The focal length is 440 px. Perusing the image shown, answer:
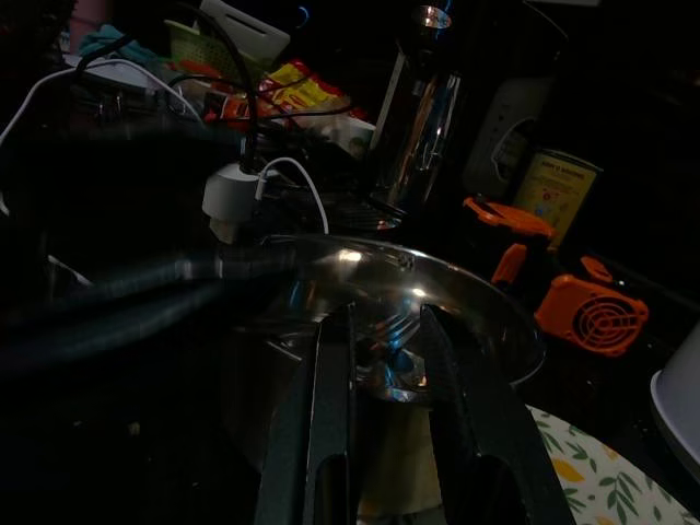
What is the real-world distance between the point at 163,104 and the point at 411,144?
15.15 inches

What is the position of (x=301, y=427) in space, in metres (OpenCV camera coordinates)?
(-0.008, 0.027, 0.070)

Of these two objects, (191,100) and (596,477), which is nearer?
(596,477)

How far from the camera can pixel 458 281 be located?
245 mm

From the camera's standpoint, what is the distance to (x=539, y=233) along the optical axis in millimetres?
396

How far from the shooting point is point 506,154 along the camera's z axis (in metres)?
0.45

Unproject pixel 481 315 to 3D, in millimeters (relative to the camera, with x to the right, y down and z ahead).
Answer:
(68, 31, 228)

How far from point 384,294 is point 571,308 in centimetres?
20.7

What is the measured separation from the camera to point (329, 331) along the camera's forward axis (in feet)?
0.30

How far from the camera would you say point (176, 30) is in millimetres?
897

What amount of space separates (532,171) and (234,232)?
1.093 feet

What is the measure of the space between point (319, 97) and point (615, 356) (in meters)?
0.56

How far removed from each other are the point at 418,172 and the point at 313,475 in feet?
1.33

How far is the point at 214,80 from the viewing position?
636 mm

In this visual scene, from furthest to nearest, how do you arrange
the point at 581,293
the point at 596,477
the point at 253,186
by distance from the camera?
the point at 581,293, the point at 253,186, the point at 596,477

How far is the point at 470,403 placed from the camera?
0.239 ft

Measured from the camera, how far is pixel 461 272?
0.812 feet

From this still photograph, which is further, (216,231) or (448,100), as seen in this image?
(448,100)

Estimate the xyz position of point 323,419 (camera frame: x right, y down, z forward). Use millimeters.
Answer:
(-4, 26, 70)

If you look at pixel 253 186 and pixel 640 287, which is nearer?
pixel 253 186

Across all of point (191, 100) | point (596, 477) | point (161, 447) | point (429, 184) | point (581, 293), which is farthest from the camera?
point (191, 100)

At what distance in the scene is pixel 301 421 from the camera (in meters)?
0.07
